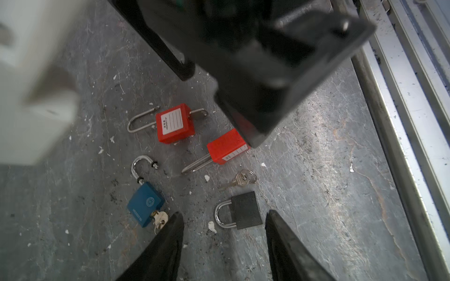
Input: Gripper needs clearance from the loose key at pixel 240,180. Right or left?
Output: left
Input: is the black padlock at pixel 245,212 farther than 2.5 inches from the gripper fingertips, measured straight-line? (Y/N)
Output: Y
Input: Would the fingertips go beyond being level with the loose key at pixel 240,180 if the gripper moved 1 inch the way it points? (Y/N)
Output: N
